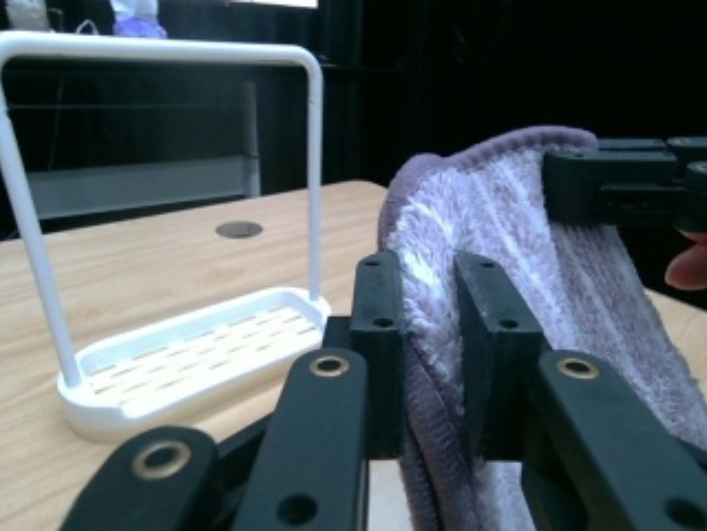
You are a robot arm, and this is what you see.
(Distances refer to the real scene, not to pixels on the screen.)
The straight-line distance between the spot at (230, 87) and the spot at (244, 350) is one hundred seventy-six centimetres.
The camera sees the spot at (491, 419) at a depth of seven centimetres.
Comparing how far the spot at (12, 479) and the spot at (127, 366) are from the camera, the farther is the spot at (127, 366).
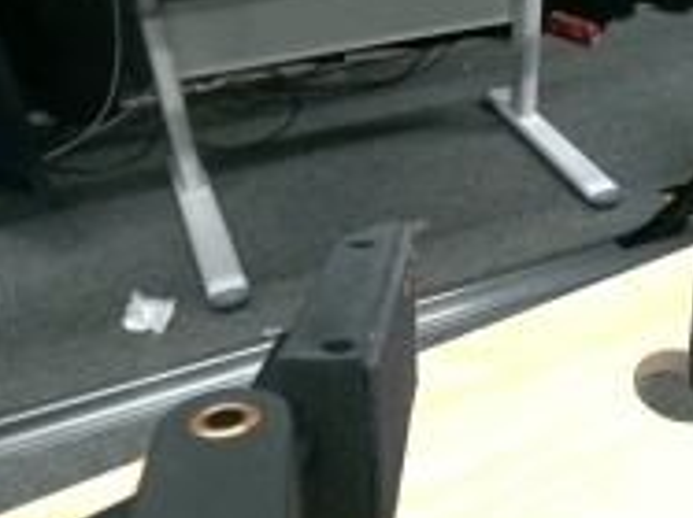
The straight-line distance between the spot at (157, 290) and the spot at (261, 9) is fifty-six centimetres.
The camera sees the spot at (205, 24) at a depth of one hundred fifty-four centimetres.
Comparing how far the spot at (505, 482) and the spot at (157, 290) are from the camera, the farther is the spot at (157, 290).
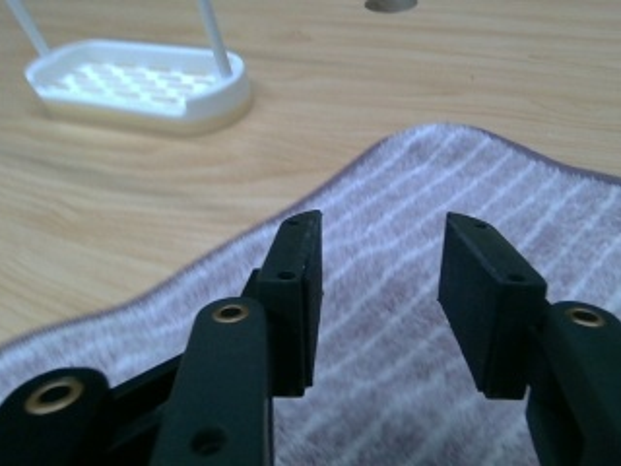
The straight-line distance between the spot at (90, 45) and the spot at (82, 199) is sixteen centimetres.
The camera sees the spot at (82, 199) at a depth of twenty-five centimetres.
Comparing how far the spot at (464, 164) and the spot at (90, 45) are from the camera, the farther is the spot at (90, 45).
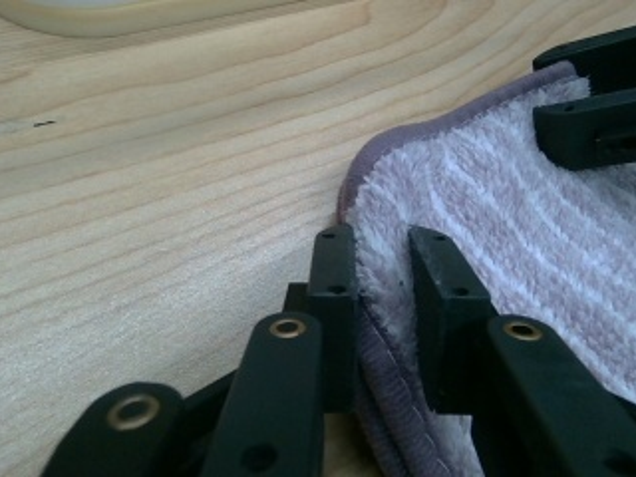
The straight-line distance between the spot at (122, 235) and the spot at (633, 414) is eleven centimetres.
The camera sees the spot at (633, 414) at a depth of six centimetres.
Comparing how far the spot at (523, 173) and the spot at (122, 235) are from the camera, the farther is the spot at (523, 173).
